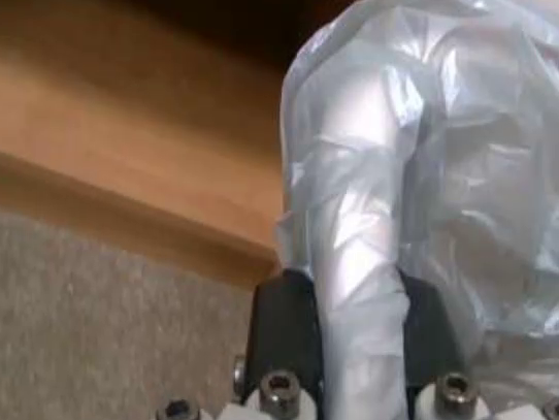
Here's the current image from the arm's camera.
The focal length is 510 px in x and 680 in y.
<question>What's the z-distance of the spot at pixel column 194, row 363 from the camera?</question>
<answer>42.7 centimetres.</answer>
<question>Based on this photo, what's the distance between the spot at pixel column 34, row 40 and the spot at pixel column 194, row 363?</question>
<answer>25.8 centimetres.</answer>
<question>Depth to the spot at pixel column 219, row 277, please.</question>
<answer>46.9 centimetres.</answer>
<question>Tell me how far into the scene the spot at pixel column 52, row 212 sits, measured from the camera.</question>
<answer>43.4 centimetres.</answer>
